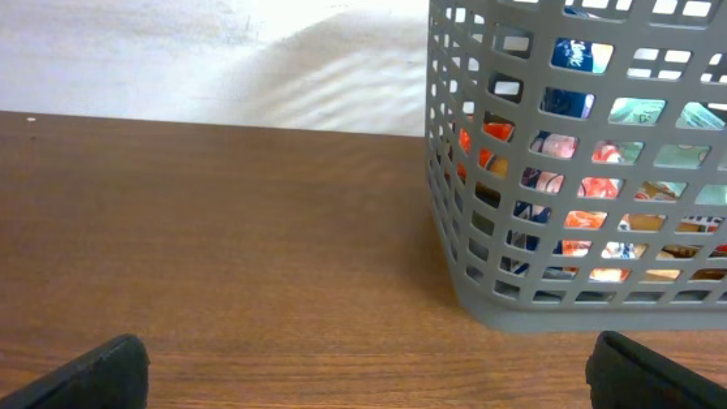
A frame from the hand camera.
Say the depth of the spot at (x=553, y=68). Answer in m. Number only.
0.193
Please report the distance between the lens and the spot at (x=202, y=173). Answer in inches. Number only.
19.6
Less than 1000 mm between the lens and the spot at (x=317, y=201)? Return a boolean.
true
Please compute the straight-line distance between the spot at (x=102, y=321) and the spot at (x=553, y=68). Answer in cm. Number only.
33.7
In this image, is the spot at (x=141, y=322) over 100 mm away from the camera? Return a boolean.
true
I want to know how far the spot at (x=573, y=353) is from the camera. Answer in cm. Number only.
30.6
